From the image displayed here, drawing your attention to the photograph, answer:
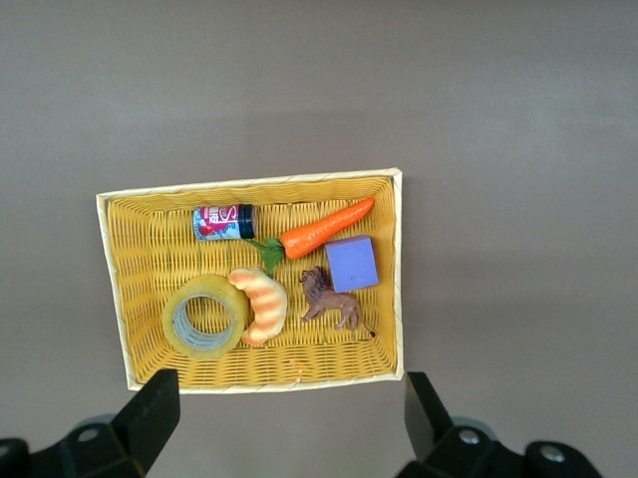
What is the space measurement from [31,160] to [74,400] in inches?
14.58

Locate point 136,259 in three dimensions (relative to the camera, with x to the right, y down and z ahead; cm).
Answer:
(-26.1, 2.7, 54.1)

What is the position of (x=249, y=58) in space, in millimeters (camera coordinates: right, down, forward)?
(-97, -248, 520)

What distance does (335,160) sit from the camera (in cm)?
54.6

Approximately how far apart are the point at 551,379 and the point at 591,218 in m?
0.26

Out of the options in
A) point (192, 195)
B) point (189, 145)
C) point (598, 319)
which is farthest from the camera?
point (598, 319)

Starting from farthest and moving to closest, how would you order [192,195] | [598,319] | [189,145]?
1. [598,319]
2. [189,145]
3. [192,195]

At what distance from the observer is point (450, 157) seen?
0.55 metres

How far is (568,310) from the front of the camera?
58.9cm

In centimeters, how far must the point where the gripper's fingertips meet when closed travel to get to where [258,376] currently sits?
41.5

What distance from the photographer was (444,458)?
0.10 metres

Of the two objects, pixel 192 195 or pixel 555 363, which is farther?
pixel 555 363

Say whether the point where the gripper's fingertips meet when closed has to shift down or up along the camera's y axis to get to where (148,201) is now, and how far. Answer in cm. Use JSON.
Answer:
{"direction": "up", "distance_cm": 11.1}

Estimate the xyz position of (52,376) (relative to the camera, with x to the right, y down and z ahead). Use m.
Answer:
(-0.417, 0.212, 0.592)

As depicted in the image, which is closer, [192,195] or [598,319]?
[192,195]

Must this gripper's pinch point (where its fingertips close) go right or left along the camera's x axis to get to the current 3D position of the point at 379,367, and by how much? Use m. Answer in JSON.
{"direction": "right", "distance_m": 0.092}

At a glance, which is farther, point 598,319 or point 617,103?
point 598,319

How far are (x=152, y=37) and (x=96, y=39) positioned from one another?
0.07m

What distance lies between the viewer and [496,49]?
52.5cm

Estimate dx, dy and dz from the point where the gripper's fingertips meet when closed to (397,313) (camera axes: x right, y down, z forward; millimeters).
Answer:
(112, 38, 353)

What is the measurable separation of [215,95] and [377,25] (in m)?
0.24

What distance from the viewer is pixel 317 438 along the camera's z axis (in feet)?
2.03

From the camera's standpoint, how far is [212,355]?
538 mm

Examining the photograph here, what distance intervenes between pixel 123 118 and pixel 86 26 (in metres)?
0.12

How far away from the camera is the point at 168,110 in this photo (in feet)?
1.74

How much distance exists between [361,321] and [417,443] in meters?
0.45

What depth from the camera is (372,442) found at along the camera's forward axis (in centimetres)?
62.3
